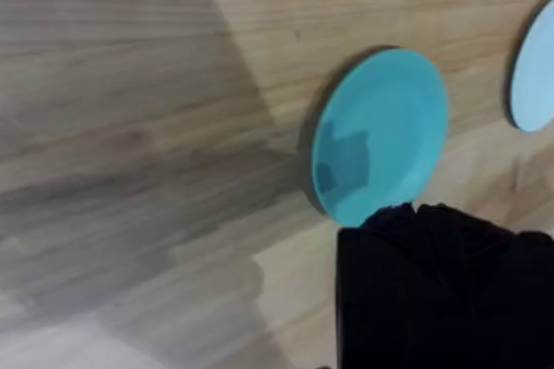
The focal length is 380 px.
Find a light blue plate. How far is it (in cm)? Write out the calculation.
Pixel: (381, 132)
Edge pixels: (337, 220), (421, 54)
Size in pixels = √((421 − 337)² + (220 − 54)²) = 186 px
Physical size ≈ 11.4 cm
Distance = focal length × physical size ÷ size in pixels = 380 × 11.4 ÷ 186 = 23.3 cm
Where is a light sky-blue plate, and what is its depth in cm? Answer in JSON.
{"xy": [551, 56], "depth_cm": 33.1}
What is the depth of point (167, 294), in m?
0.195
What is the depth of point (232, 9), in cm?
16.4
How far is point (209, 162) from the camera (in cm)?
18.3
